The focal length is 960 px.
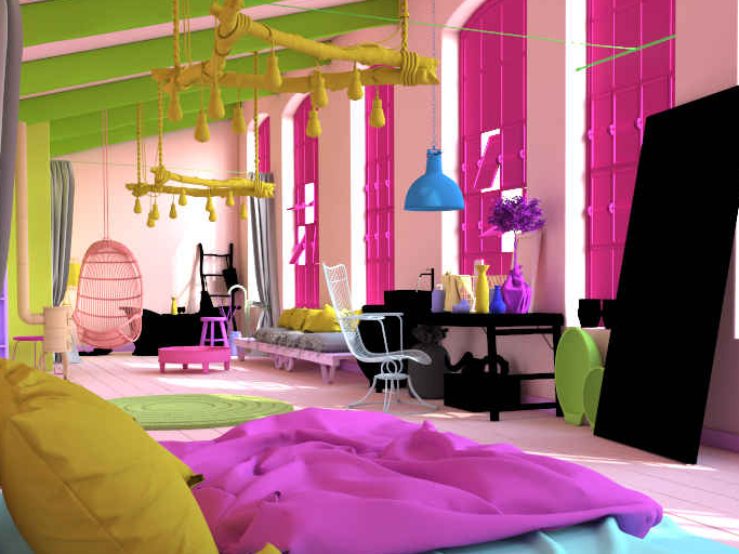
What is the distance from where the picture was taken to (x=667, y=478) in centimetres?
514

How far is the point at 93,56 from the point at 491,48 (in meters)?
3.73

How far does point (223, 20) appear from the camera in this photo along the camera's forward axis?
5074 millimetres

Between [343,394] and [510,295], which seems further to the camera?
[343,394]

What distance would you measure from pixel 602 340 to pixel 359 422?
3336 mm

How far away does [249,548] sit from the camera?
2650 mm

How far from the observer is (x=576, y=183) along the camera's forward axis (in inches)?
302

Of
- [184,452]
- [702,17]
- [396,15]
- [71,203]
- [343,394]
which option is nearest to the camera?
[184,452]

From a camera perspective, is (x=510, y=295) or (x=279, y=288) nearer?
(x=510, y=295)

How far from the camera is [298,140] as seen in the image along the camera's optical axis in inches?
551

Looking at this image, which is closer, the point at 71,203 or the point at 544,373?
the point at 544,373

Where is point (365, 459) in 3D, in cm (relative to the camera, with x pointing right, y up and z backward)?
(-2, -65, -341)

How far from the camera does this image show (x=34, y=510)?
2239 mm

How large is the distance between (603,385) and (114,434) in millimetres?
4819

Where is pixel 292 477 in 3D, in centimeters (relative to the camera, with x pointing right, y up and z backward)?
(-26, -69, -327)

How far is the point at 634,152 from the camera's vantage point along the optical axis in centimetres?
720

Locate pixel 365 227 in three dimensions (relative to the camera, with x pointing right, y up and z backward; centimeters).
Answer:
(-6, 59, -1170)

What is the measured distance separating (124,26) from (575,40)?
3.47 m

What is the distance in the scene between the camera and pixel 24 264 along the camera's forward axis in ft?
33.6

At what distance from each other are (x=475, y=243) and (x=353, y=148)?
2898mm

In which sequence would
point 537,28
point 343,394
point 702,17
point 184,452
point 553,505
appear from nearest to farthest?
point 553,505
point 184,452
point 702,17
point 537,28
point 343,394

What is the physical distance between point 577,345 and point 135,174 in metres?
9.92

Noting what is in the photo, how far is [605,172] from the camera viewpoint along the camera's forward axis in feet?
24.6
